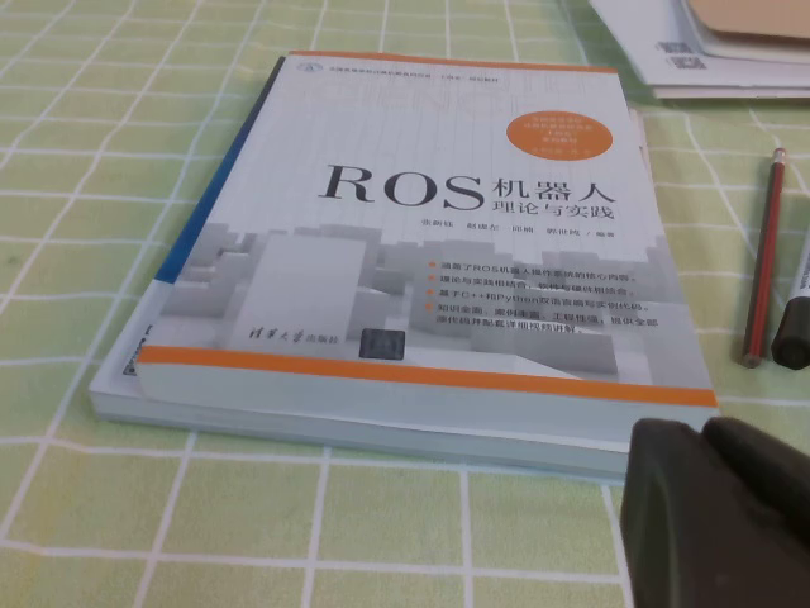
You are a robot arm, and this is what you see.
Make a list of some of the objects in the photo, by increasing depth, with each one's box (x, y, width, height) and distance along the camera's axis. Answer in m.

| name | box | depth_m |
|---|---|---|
| white ROS book | [91, 53, 625, 421] | 0.300 |
| black marker pen | [771, 229, 39, 141] | 0.309 |
| red pencil | [742, 148, 44, 221] | 0.314 |
| white ROS book | [590, 0, 220, 99] | 0.524 |

